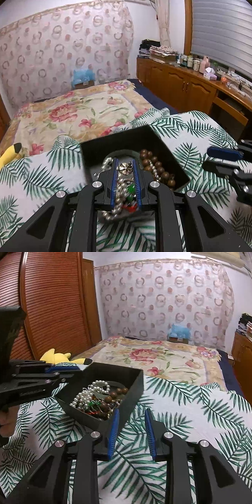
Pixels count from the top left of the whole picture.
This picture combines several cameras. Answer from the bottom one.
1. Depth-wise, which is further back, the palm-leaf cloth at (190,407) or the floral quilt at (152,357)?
The floral quilt.
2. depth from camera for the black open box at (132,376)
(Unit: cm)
23.9 centimetres.
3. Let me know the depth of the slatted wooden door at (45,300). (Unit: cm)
69.3 centimetres.
